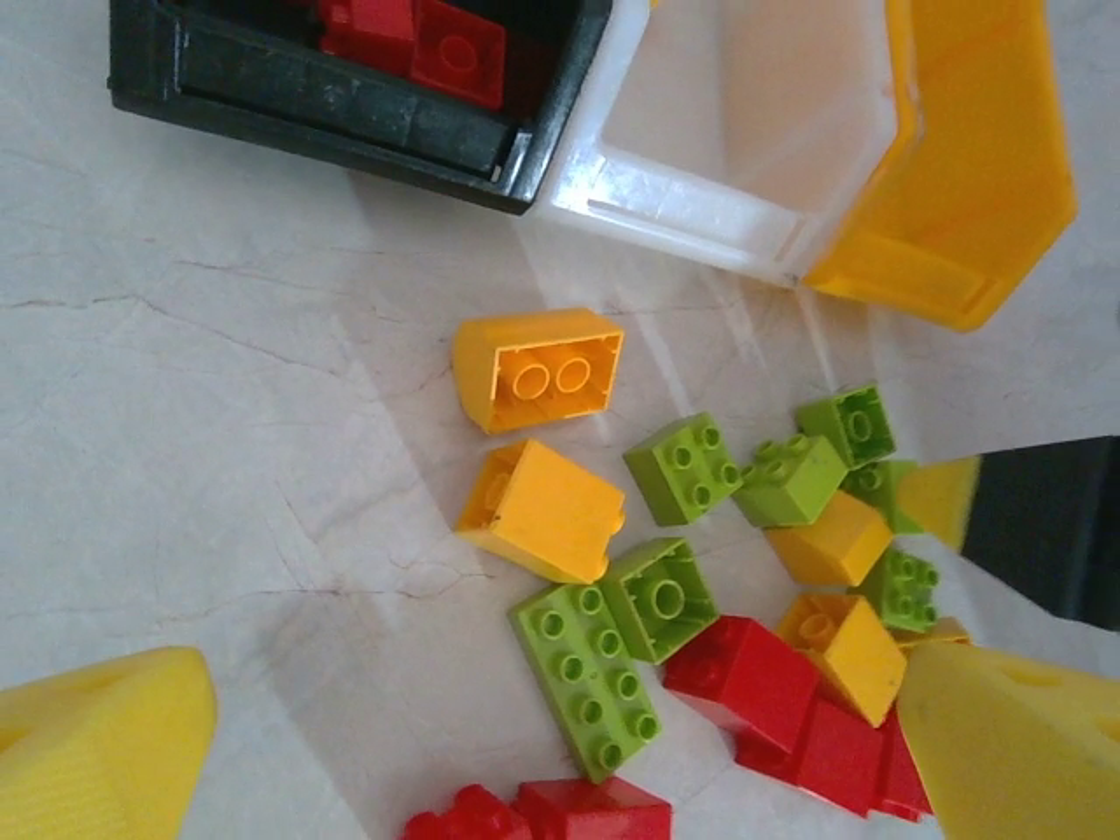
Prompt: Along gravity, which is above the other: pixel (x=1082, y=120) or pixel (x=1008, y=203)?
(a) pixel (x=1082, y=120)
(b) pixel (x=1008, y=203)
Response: b

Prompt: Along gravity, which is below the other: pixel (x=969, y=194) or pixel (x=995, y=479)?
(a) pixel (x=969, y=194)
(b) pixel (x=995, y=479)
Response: a

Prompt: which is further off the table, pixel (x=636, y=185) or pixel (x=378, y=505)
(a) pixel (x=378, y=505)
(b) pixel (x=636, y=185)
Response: b

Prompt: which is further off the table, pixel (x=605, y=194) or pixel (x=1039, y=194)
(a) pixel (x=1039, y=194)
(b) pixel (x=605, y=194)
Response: a

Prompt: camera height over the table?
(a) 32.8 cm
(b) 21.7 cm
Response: b

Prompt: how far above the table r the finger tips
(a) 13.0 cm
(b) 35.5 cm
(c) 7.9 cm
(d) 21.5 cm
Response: a

